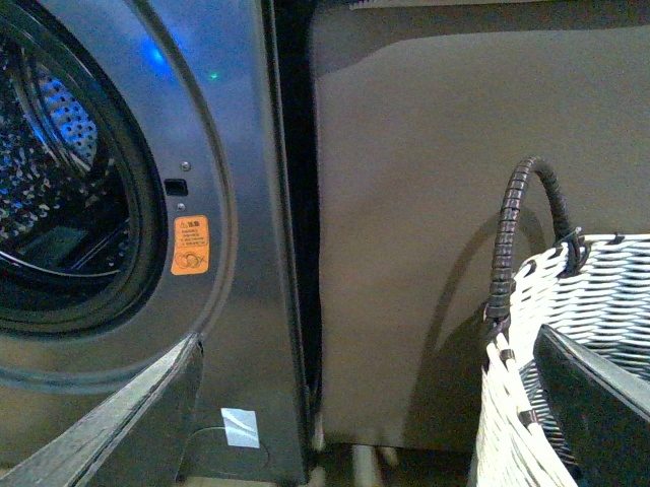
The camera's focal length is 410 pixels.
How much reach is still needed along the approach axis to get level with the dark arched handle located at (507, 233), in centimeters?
Approximately 12.0 cm.

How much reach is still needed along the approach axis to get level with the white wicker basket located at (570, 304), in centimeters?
Approximately 20.6 cm.

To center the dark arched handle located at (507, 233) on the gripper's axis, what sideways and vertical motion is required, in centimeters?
Right 9.1 cm, then down 3.4 cm.

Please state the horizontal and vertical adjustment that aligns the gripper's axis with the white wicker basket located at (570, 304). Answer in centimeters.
Right 20.6 cm, then down 15.0 cm.

